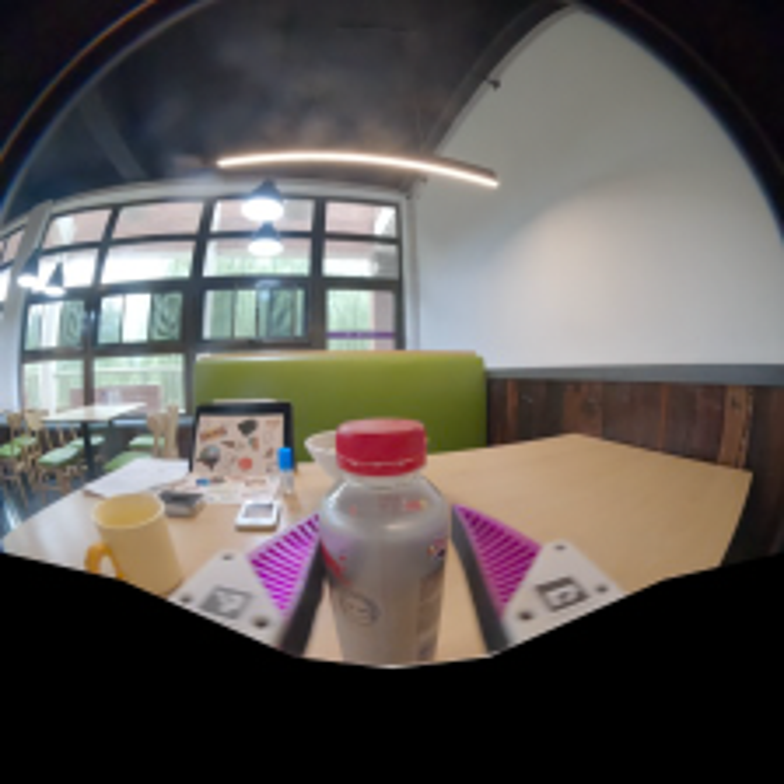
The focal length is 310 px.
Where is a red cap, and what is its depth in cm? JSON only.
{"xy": [383, 446], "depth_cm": 11.8}
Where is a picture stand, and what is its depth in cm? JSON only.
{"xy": [239, 442], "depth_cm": 60.8}
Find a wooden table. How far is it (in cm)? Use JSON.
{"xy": [631, 502], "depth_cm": 34.7}
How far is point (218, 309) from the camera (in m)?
2.55
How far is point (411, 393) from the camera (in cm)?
134.0
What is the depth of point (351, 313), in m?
3.02
